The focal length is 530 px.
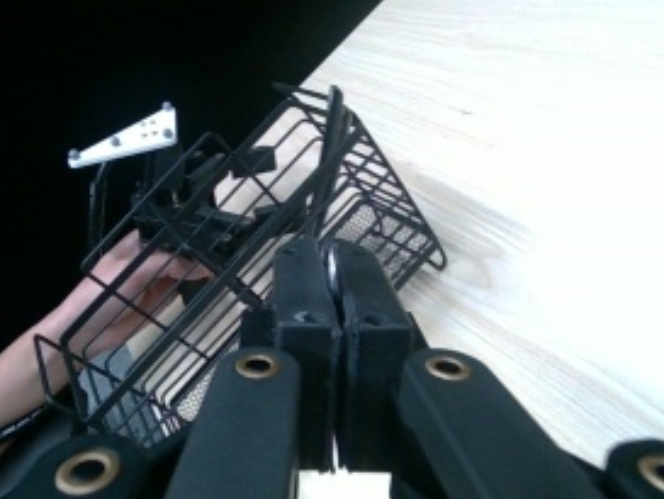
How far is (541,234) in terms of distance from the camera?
0.334 m

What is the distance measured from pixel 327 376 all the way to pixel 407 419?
1.4cm

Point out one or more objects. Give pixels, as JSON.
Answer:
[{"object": "spoon", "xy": [332, 268]}]

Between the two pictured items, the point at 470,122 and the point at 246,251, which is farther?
the point at 470,122

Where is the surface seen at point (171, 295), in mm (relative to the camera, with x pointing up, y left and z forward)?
(-38, 134, 429)

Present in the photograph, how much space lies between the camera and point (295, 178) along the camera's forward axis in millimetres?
499

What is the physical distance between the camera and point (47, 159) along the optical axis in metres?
1.012

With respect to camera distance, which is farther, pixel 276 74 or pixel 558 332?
pixel 276 74

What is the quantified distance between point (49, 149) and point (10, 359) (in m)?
0.753

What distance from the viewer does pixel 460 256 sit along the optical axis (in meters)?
0.354

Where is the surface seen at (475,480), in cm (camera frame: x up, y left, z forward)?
(-2.3, -1.4, 5.4)

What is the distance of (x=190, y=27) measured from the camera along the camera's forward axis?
1.028 meters

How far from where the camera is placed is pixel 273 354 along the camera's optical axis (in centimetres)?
7.3

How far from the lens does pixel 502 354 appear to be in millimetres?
303

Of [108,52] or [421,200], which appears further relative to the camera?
[108,52]

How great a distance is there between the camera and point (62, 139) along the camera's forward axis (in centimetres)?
100.7

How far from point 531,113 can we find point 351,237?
0.510 ft

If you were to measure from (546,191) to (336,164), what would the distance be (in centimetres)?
15.7
